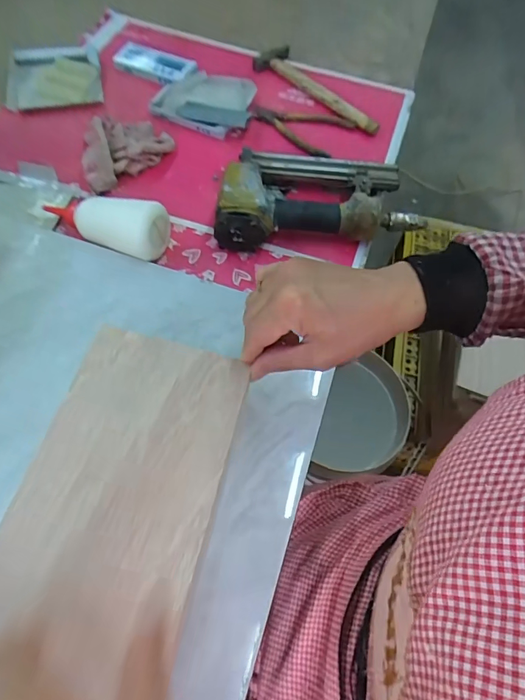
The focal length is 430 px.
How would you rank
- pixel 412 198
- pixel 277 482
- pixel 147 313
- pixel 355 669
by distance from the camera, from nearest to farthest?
1. pixel 355 669
2. pixel 277 482
3. pixel 147 313
4. pixel 412 198

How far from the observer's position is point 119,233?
47.2cm

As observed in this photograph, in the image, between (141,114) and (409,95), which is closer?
(141,114)

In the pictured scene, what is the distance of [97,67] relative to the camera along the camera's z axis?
2.216 feet

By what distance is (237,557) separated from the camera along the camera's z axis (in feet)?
1.15

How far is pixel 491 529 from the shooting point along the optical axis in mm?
170

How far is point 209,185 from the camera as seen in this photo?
0.57 metres

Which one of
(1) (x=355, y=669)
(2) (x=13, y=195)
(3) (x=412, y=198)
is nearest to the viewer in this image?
(1) (x=355, y=669)

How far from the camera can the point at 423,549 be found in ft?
0.67

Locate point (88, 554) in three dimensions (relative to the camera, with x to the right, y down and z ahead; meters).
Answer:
(-0.108, 0.127, 0.264)

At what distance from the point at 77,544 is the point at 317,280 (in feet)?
0.74

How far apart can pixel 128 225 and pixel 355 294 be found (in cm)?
29.5

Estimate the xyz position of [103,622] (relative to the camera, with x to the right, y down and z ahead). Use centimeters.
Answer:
(-9.1, 15.6, 24.4)

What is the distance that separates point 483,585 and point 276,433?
0.825ft

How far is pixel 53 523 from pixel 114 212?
0.33 m

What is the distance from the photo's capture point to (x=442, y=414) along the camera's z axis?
69.2 cm

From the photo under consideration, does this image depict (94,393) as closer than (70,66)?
Yes

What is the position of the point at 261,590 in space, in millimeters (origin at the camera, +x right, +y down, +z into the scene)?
(-1, 193, 342)

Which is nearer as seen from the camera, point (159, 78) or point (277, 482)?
point (277, 482)

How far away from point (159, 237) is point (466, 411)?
50.1 cm

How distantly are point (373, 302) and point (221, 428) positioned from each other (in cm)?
13.8

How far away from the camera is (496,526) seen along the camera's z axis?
0.557 feet

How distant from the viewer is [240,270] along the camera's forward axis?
0.51 m
